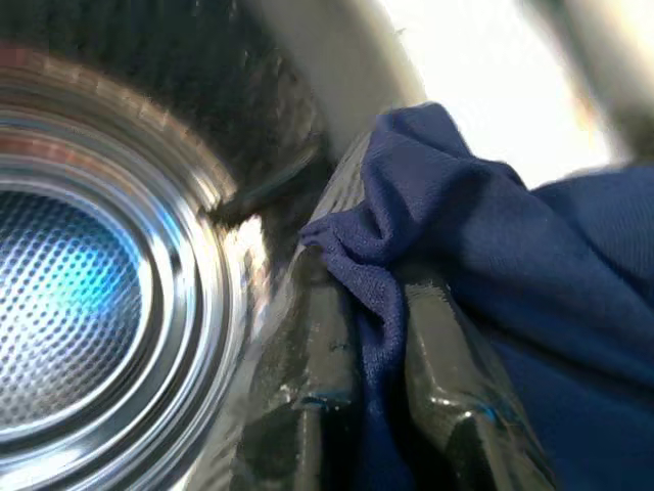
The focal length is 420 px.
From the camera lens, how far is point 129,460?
535 millimetres

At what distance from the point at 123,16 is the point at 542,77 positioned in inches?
17.18

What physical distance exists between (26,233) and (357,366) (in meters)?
0.64

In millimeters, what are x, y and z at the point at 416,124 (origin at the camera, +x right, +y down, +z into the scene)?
(20, -27, 96)

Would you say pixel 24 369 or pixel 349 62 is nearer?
pixel 349 62

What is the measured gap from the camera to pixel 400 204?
3.22 inches

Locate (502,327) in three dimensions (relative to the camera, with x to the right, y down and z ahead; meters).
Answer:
(0.037, 0.018, 0.088)

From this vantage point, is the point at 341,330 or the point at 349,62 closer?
the point at 341,330

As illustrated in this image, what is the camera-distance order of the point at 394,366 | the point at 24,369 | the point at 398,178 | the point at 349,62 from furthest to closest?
the point at 24,369, the point at 349,62, the point at 398,178, the point at 394,366

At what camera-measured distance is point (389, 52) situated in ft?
0.78

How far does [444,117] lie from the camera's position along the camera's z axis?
101 mm

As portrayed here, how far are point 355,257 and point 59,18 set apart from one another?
21.92 inches

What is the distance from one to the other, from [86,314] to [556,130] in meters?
0.59

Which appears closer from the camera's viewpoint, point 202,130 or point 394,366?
point 394,366

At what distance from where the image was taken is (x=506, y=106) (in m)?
0.25

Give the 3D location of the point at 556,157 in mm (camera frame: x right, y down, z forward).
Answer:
(143, -53, 261)

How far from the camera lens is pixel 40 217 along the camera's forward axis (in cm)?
56.1

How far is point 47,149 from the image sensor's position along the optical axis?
0.56 meters

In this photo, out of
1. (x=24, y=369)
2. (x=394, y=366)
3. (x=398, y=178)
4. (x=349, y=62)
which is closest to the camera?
(x=394, y=366)

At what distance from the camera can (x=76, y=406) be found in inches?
21.35

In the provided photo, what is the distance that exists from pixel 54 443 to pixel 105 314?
16.6 centimetres

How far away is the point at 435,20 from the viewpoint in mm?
256

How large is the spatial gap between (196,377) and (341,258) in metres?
0.56
